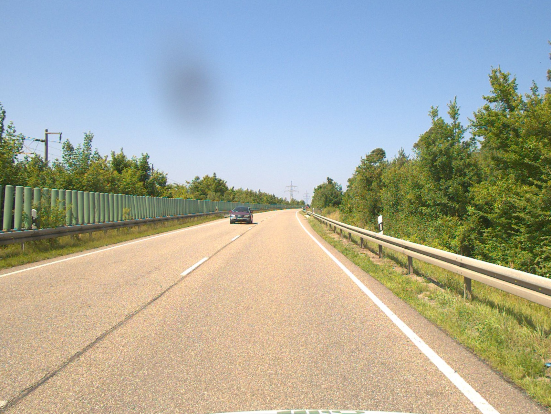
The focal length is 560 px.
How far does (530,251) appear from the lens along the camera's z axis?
564 inches

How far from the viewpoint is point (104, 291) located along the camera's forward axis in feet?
32.8

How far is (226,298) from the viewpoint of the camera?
918 cm

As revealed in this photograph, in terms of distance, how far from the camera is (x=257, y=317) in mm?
7596

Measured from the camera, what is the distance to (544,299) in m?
6.25

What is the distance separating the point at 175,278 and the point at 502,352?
288 inches

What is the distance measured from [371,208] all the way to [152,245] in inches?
960

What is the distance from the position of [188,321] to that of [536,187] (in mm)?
9057

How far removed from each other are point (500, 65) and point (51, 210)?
14.5m

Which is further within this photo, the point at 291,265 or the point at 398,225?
the point at 398,225

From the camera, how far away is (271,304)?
8625mm

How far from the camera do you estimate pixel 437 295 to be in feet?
31.9

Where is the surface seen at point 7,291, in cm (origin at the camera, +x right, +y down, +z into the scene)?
(-468, 141, 987)

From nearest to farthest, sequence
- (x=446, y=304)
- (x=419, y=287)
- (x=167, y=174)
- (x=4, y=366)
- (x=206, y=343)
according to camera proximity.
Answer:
(x=4, y=366) < (x=206, y=343) < (x=446, y=304) < (x=419, y=287) < (x=167, y=174)

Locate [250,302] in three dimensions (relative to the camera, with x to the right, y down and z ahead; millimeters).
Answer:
(-400, 1446, 8856)

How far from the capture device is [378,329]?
6901 millimetres

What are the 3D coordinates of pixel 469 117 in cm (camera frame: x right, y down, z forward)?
(571, -251, 1618)

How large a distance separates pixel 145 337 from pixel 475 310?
15.3 feet

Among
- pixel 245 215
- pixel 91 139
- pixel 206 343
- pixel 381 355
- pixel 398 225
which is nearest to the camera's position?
pixel 381 355

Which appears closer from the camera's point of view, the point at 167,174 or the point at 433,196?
the point at 433,196

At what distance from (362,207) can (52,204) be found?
102 feet

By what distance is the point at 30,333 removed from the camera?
6640 mm
